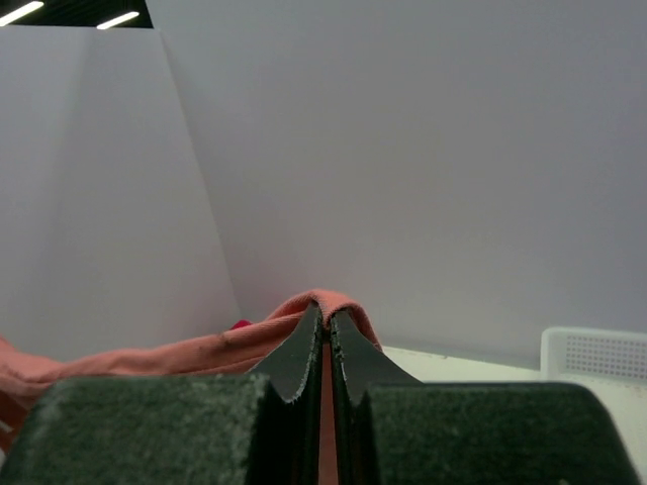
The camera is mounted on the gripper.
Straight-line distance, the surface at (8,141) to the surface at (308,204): sixty-five centimetres.
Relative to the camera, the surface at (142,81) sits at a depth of one hundred two centimetres.
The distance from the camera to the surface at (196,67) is one hundred five centimetres.
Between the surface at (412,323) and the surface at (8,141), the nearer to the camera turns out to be the surface at (8,141).
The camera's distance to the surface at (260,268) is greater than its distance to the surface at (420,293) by twenty-two centimetres.
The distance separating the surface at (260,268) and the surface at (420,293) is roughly fifty centimetres.
